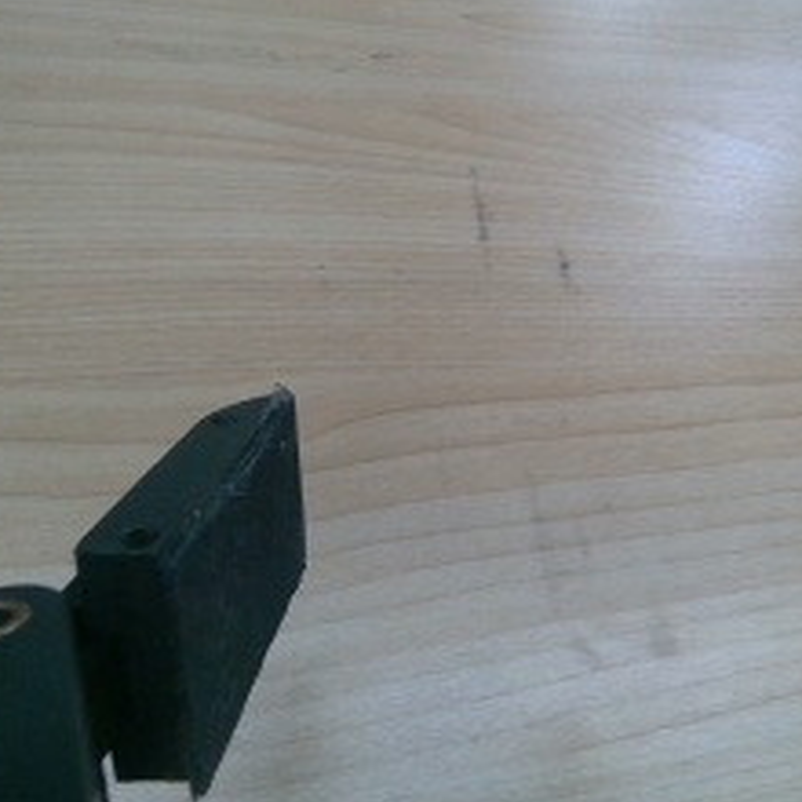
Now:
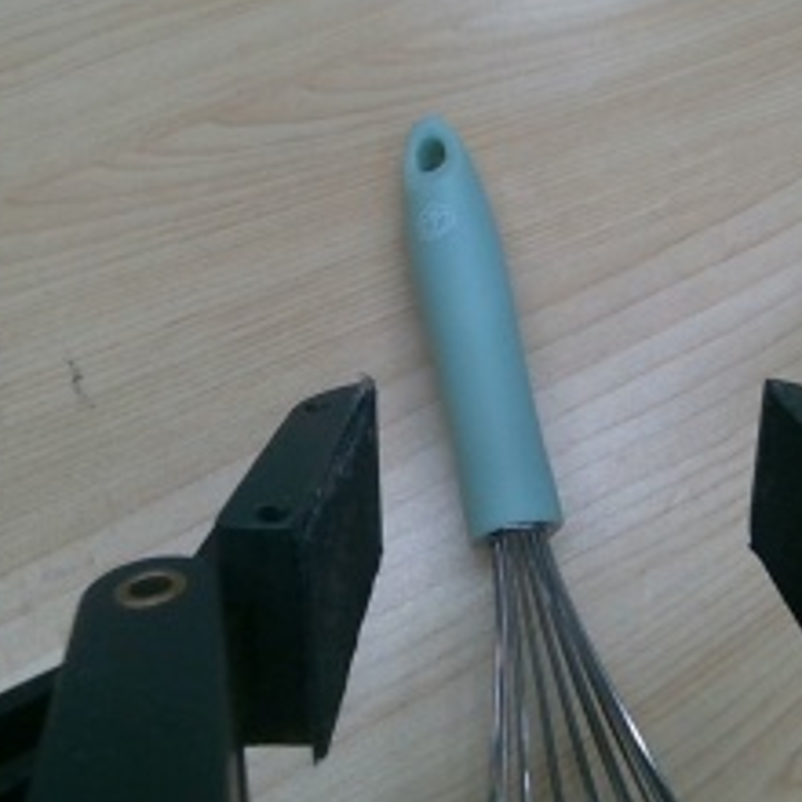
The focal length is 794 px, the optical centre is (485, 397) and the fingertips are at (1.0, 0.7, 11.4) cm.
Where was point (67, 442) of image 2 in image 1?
[550, 314]
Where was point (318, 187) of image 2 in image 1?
[794, 201]
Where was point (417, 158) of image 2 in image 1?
out of view
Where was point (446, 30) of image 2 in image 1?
out of view
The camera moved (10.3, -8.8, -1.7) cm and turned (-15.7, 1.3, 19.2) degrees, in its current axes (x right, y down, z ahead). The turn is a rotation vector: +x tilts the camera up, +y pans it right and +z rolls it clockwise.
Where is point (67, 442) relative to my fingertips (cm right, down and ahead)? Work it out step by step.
Match in image 1: (550, 314)
Lens distortion: small
With the camera's turn undone = (550, 314) rotated by (15.7, -1.3, -19.2) degrees = (465, 71)
Disparity in x = 465 - 67 = 398 px
Pixels from centre = 465 - 485 = -20 px
Depth = (focal length · move right - pixels from centre · move ahead) / disparity = (794 · 10.3 - (-20) · (-1.7)) / 398 = (8178.2 - 34) / 398 = 8144.2 / 398 = 20.5 cm
Right of the camera = (x - centre x) · depth / focal length = (67 - 485) · 20.5 / 794 = -10.8 cm
Down from the camera = (y - centre y) · depth / focal length = (442 - 397) · 20.5 / 794 = 1.2 cm
From the fingertips = (right, down, depth) - fingertips = (-10.8, 1.2, 20.5) - (1.0, 0.7, 11.4) = (-11.8, 0.5, 9.1) cm
Would closing now pinch that exact spot? no
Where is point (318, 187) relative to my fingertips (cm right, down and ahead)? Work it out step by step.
Match in image 1: (794, 201)
Lens distortion: small
With the camera's turn undone = (794, 201) rotated by (15.7, -1.3, -19.2) degrees = (683, -152)
Disparity in x = 683 - 318 = 365 px
Pixels from centre = 683 - 485 = 198 px
Depth = (focal length · move right - pixels from centre · move ahead) / disparity = (794 · 10.3 - 198 · (-1.7)) / 365 = (8178.2 - (-336.6)) / 365 = 8514.8 / 365 = 23.3 cm
Right of the camera = (x - centre x) · depth / focal length = (318 - 485) · 23.3 / 794 = -4.9 cm
Down from the camera = (y - centre y) · depth / focal length = (187 - 397) · 23.3 / 794 = -6.2 cm
From the fingertips = (right, down, depth) - fingertips = (-4.9, -6.2, 23.3) - (1.0, 0.7, 11.4) = (-5.9, -6.9, 11.9) cm
Would closing now pinch that exact spot? no
